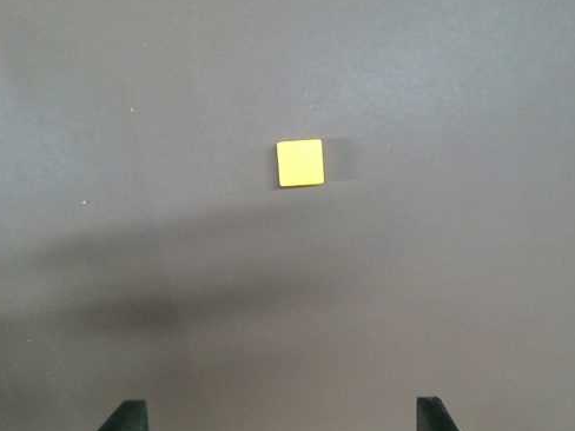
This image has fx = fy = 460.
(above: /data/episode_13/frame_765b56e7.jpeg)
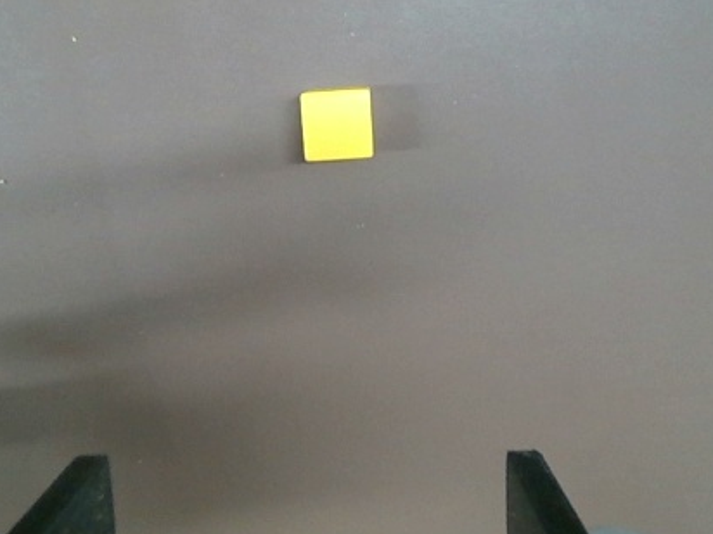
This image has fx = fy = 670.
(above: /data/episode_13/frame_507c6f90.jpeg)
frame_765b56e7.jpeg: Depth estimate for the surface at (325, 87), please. around 55.0 centimetres
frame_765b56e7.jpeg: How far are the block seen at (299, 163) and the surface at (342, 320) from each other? around 21.7 centimetres
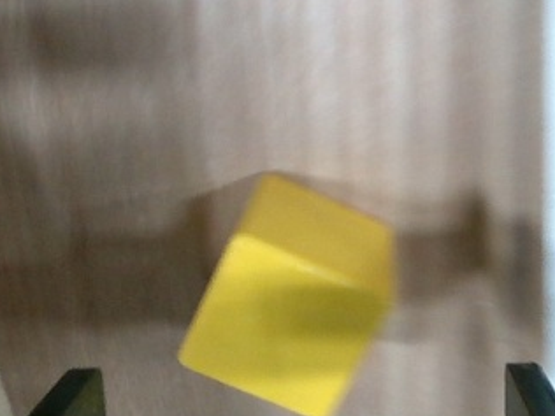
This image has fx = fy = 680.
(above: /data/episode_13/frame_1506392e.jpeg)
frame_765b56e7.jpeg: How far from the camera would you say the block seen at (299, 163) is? around 53.7 centimetres
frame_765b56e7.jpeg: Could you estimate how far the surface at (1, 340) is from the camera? around 64.9 centimetres
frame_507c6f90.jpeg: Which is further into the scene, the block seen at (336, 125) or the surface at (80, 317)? the surface at (80, 317)
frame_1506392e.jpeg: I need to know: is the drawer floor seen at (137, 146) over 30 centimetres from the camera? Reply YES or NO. NO
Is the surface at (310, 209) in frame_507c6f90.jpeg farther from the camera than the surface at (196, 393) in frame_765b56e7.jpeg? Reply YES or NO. NO
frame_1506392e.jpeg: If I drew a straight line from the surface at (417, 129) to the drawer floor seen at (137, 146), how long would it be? around 8.8 centimetres
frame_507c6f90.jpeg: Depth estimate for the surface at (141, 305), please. around 57.9 centimetres
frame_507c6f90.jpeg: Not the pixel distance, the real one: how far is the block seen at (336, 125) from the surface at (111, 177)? around 19.6 centimetres
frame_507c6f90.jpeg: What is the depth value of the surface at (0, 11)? around 50.9 centimetres
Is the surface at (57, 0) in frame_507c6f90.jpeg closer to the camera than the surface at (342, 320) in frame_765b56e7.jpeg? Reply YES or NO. YES
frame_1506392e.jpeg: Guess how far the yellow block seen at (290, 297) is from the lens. around 18.9 centimetres
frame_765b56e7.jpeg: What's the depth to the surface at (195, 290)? around 60.8 centimetres
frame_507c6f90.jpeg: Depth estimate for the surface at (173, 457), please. around 62.2 centimetres
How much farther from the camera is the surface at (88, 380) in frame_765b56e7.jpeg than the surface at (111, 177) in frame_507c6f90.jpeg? 10.1 centimetres
